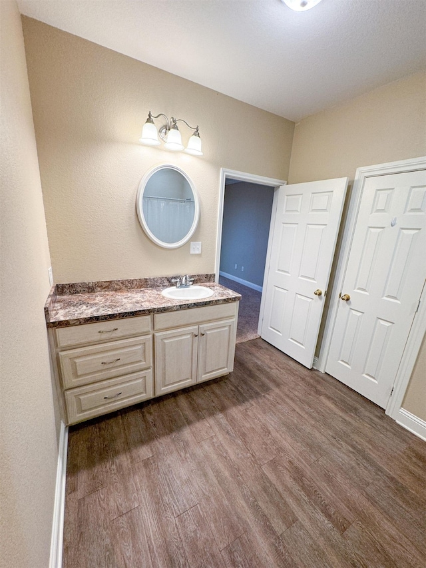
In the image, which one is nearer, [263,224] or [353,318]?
[353,318]

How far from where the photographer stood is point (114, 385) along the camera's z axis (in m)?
1.63

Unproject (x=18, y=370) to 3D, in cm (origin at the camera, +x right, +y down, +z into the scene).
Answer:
(-62, 27, 72)

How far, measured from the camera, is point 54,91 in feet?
4.87

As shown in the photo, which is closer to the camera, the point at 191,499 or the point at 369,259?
the point at 191,499

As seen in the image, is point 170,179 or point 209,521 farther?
point 170,179

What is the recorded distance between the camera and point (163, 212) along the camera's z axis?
1990mm

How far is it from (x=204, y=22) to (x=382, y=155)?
1.55 m

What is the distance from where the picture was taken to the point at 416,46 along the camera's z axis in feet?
4.52

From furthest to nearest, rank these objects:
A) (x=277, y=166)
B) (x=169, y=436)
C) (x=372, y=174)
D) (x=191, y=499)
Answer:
(x=277, y=166) → (x=372, y=174) → (x=169, y=436) → (x=191, y=499)

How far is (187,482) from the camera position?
1293 millimetres

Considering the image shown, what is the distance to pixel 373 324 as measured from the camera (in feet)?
6.28

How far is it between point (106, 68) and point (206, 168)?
0.96 m

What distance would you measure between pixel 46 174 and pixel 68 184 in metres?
0.13

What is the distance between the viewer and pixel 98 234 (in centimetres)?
177

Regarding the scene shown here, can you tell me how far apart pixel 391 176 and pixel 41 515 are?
2747 millimetres

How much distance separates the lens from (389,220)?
5.79 feet

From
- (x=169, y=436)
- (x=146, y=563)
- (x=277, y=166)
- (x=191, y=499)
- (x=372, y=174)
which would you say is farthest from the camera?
(x=277, y=166)

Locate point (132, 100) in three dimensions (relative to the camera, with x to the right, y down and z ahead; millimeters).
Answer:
(-602, -1374, 1708)

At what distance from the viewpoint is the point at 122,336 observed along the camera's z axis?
5.16ft

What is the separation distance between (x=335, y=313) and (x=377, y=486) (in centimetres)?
127

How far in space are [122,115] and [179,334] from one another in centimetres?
170

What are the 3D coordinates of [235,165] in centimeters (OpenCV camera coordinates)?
(22, -116, 223)
